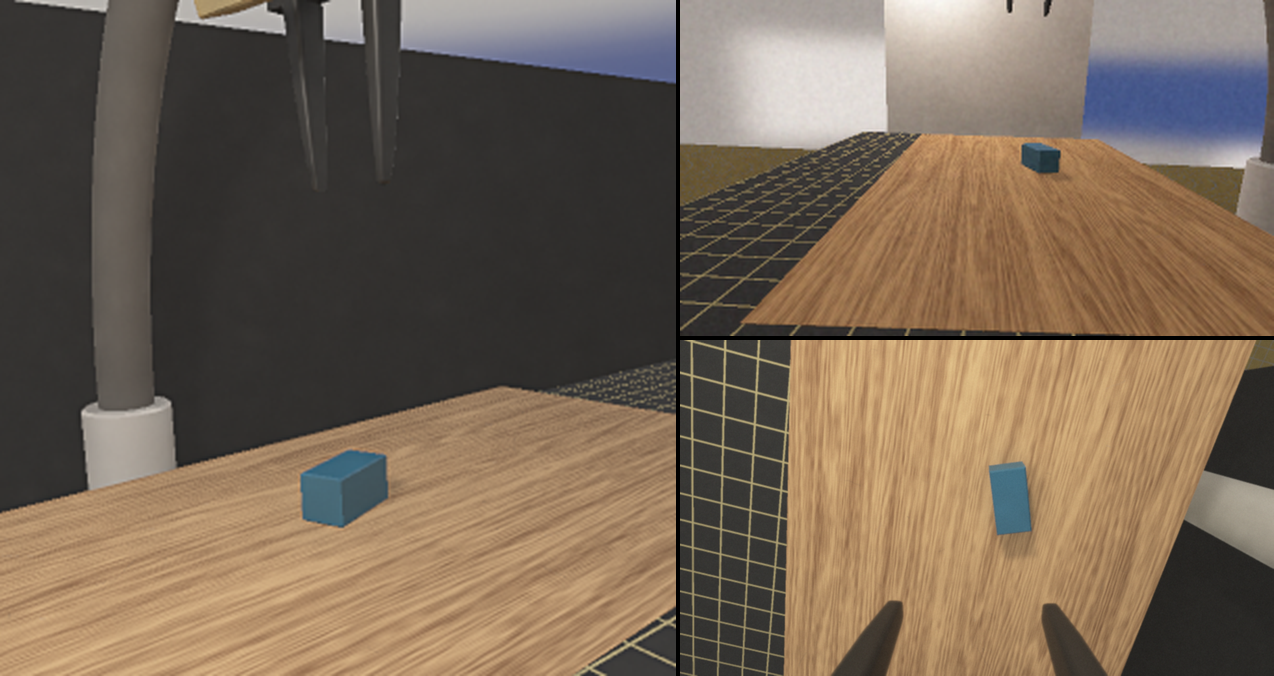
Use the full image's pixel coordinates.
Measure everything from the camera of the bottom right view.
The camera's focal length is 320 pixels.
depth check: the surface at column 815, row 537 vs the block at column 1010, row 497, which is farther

The surface at column 815, row 537

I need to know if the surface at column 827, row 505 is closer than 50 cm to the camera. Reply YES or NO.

YES

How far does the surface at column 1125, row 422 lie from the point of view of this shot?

29.3 cm

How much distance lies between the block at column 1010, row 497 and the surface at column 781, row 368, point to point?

23.4 cm

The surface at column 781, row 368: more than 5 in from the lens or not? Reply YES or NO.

YES

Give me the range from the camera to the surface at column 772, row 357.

28.5 cm

